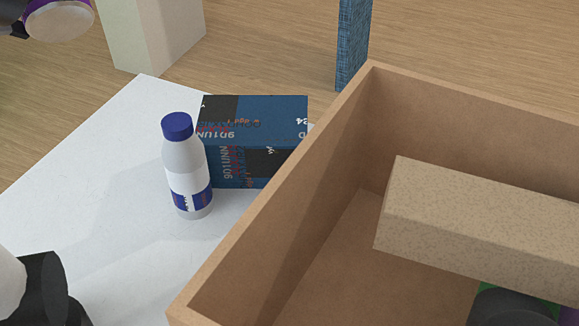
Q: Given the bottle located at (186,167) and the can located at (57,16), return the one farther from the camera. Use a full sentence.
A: Of the bottle located at (186,167) and the can located at (57,16), the one sitting further away is the can.
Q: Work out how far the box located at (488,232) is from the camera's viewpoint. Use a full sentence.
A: Looking through the camera, the box located at (488,232) is about 363 mm away.
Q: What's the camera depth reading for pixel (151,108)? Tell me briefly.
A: Measured from the camera, pixel (151,108) is 716 mm away.
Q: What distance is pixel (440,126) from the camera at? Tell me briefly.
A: Pixel (440,126) is at a depth of 488 mm.
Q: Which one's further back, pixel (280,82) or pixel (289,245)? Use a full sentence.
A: Depth comparison of pixel (280,82) and pixel (289,245): the farther is pixel (280,82).
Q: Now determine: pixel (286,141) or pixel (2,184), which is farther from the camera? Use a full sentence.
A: In this photo, of pixel (286,141) and pixel (2,184), the more distant one is pixel (2,184).
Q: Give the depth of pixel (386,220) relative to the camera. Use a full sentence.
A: The estimated depth of pixel (386,220) from the camera is 370 mm.
